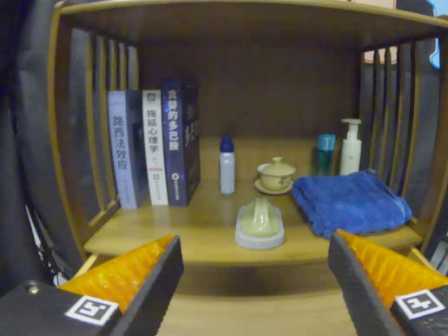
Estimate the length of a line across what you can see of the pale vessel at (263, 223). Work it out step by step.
Real size ≈ 7.2 cm
Endpoints: (235, 223), (283, 223)
Size in pixels = 283 - 235 = 48 px
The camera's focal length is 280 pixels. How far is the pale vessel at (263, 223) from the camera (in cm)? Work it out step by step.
Depth = focal length × real size / size in pixels = 280 × 7.2 / 48 = 42.0 cm
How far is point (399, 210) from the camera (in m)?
0.410
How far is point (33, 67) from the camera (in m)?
0.530
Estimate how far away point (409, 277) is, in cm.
8.6
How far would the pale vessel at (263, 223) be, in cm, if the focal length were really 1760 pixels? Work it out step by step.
Depth = focal length × real size / size in pixels = 1760 × 7.2 / 48 = 264.0 cm
